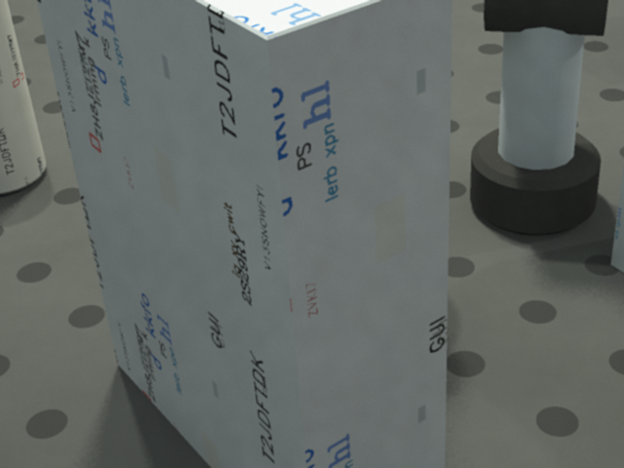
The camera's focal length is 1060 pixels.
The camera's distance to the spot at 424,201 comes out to 13.1 inches.
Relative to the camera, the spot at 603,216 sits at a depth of 22.7 inches.
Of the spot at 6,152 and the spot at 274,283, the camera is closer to the spot at 274,283.
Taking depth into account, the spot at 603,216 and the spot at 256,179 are 12.8 inches apart.
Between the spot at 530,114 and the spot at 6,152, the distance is 11.7 inches.
